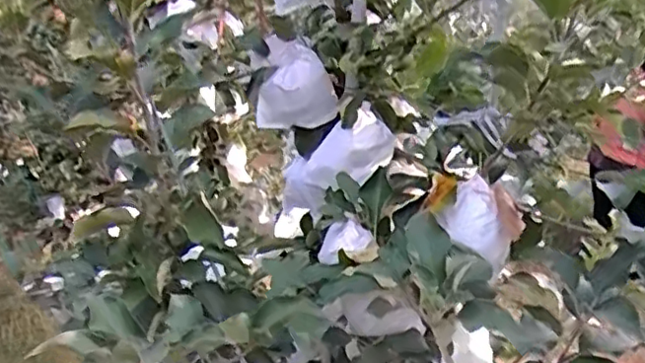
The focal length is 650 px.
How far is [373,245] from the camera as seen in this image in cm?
84.7

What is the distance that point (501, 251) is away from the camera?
2.661ft

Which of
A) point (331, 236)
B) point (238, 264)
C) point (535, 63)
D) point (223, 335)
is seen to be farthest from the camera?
point (238, 264)

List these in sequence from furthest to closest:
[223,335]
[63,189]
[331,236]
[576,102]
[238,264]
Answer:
1. [63,189]
2. [576,102]
3. [238,264]
4. [331,236]
5. [223,335]

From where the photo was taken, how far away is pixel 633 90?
1.152 metres

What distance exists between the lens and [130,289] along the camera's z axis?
824 mm

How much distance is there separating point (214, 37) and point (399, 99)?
0.708 metres

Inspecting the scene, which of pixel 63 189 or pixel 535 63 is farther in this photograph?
pixel 63 189

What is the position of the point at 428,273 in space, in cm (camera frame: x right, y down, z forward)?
(10.9, 9.5, 66.8)

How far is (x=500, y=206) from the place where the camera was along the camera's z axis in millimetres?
802

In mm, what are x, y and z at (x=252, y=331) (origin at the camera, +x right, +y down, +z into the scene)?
(-74, 161, 693)

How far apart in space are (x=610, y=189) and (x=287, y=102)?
509mm

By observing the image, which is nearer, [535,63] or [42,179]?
[535,63]

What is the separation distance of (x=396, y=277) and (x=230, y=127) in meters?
1.046

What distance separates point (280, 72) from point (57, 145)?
148.9 cm

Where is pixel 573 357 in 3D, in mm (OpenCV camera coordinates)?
(296, 207, 765)

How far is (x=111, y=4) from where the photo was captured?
2261mm

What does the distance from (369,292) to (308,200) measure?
0.310 metres

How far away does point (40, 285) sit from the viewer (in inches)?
54.48

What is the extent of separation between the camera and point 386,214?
2.834ft

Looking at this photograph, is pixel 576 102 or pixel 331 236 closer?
pixel 331 236

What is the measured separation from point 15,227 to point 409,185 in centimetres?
165.7

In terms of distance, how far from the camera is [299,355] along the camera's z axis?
1.164 meters
